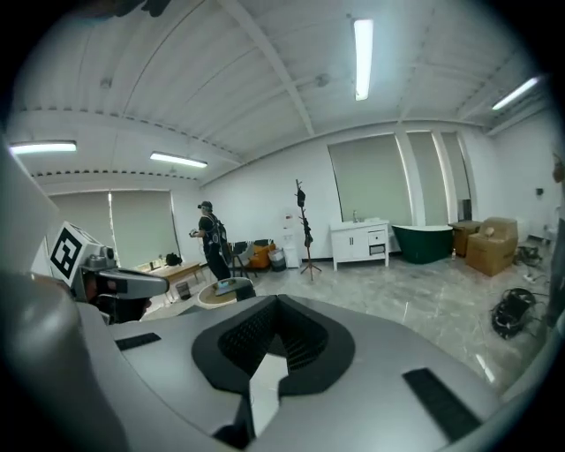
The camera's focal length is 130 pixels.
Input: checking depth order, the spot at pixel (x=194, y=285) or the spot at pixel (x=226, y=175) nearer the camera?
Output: The spot at pixel (x=194, y=285) is in front.
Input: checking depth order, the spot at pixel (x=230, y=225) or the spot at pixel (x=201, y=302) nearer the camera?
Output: The spot at pixel (x=201, y=302) is in front.
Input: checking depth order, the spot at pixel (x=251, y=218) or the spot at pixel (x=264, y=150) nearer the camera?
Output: The spot at pixel (x=264, y=150) is in front.
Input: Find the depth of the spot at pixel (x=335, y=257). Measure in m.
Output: Approximately 2.22 m.
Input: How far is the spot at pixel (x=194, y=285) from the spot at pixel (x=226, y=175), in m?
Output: Looks like 2.93 m.
